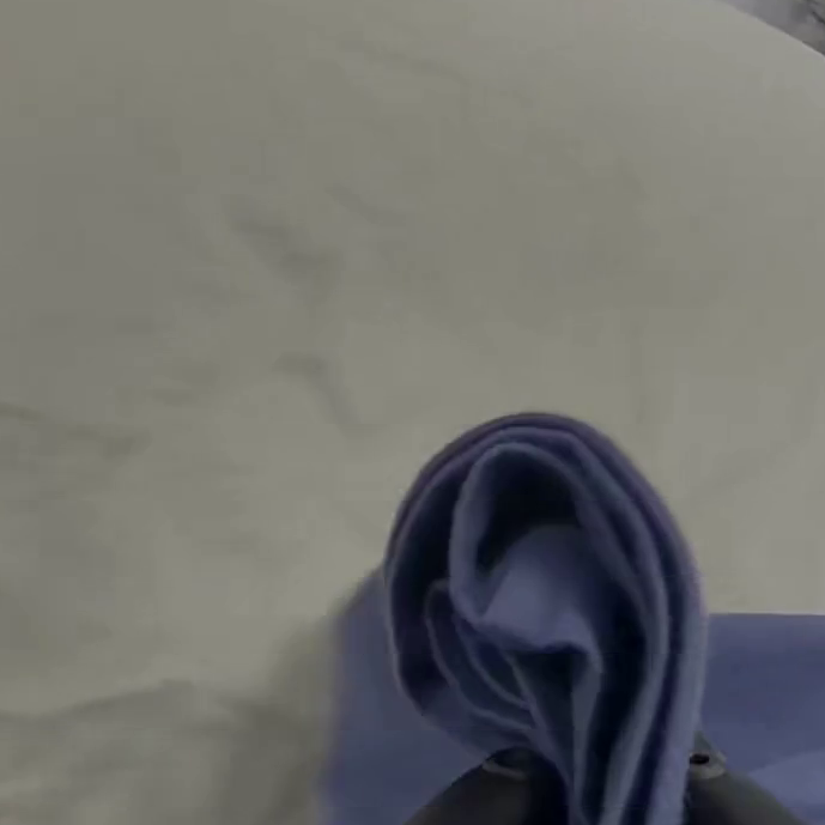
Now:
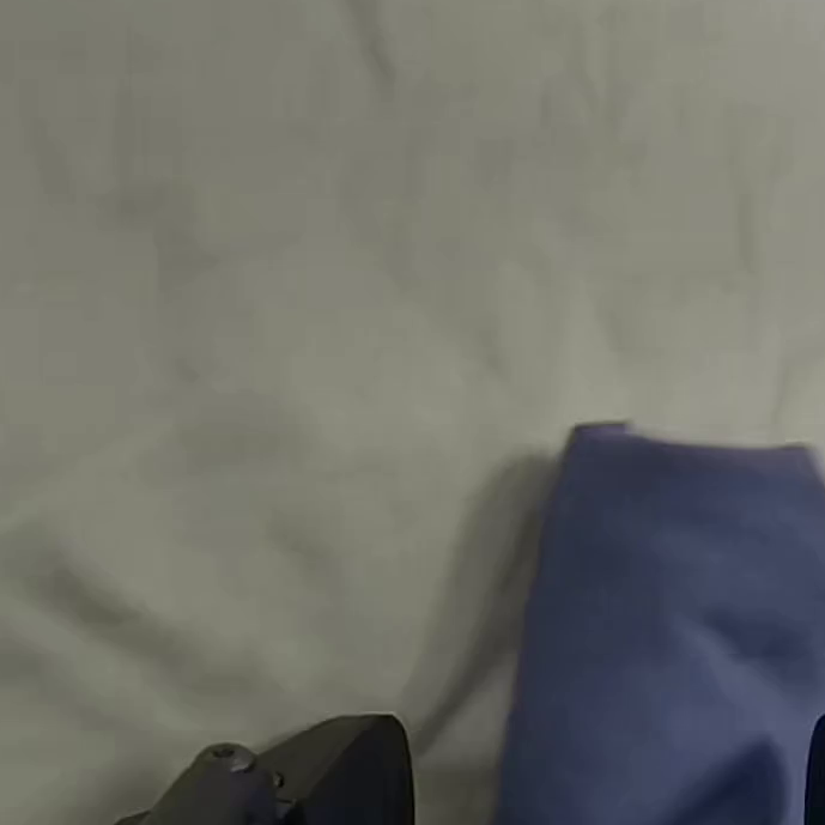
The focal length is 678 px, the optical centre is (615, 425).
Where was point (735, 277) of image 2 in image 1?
[634, 464]
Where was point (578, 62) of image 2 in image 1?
[493, 353]
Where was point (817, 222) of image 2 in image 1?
[740, 374]
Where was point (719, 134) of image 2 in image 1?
[625, 348]
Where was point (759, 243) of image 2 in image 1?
[663, 426]
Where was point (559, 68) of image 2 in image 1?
[477, 367]
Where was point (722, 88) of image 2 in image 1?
[633, 299]
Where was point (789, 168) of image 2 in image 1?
[708, 338]
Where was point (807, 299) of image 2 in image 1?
[718, 451]
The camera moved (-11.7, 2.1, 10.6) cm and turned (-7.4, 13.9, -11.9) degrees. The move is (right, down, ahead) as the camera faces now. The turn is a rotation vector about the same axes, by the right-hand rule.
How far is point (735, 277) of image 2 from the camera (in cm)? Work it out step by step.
Match in image 1: (634, 464)
Lens distortion: small
Corrected for the turn = (634, 464) rotated by (7.4, -13.9, 11.9) degrees = (469, 362)
Shift in x = 469 - 735 = -266 px
Pixels from centre = 469 - 615 = -146 px
Depth = (focal length * move right - pixels from centre * move ahead) / shift = (678 * (-11.7) - (-146) * 10.6) / (-266) = (-7932.6 - (-1547.6)) / (-266) = -6385 / (-266) = 24.0 cm
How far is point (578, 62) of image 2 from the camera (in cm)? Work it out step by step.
Match in image 1: (493, 353)
Lens distortion: too large to triangulate
Depth by eye ~ 20.6 cm
